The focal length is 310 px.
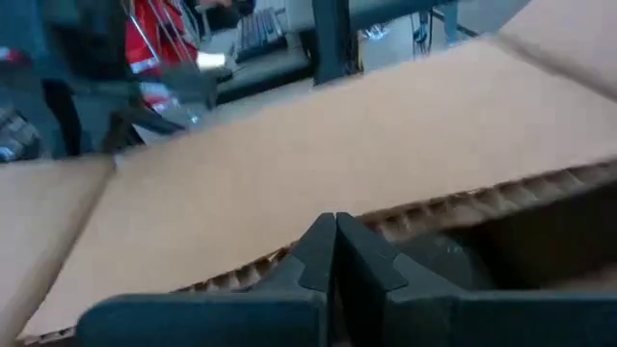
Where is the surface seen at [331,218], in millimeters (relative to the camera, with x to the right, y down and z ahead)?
(7, 14, 99)

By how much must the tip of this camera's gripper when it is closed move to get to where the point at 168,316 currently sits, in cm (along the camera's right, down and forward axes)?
(-2.6, -0.3, -7.5)

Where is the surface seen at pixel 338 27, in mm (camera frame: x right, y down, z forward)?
(45, -210, 445)

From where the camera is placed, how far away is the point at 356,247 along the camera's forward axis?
3.07 inches

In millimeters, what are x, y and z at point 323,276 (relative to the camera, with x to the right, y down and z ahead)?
(3, 20, 63)

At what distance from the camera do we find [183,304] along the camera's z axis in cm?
3.4

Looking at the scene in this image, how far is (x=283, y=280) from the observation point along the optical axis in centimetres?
6.0

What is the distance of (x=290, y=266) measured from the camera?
0.217ft

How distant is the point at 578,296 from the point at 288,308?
0.108 ft

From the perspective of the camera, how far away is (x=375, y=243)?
0.079 m

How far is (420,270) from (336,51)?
1.458 ft

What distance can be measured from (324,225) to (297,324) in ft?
0.190

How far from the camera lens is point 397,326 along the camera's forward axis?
0.053 meters

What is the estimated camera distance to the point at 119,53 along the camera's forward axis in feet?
0.680

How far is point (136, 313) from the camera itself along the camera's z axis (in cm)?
3.4

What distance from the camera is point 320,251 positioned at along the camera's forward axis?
74mm

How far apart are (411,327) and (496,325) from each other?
16 mm

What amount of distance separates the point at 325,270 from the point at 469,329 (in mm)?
33

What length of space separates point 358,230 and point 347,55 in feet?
1.425
